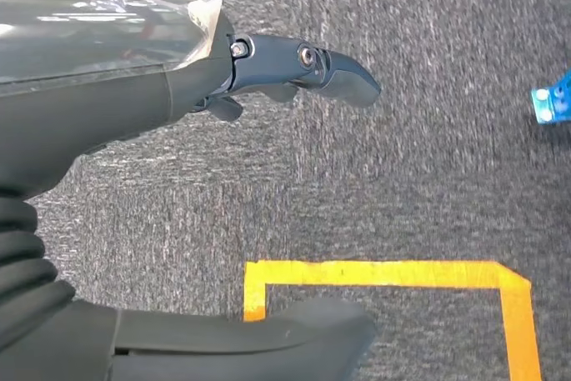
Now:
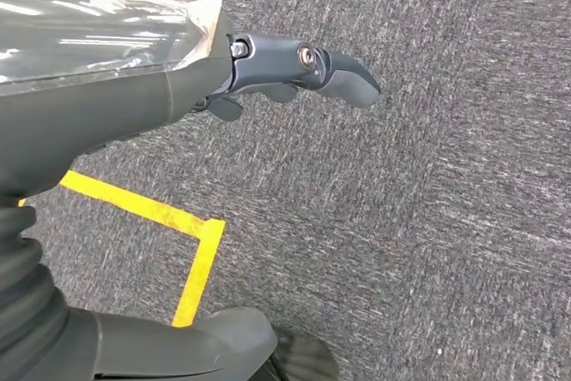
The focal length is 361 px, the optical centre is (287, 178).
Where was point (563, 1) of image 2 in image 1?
out of view
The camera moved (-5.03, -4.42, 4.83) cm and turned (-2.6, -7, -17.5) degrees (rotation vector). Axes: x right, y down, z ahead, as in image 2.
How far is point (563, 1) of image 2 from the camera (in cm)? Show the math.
In image 1: out of view, so can't triangulate
Depth by eye ~ 54.5 cm
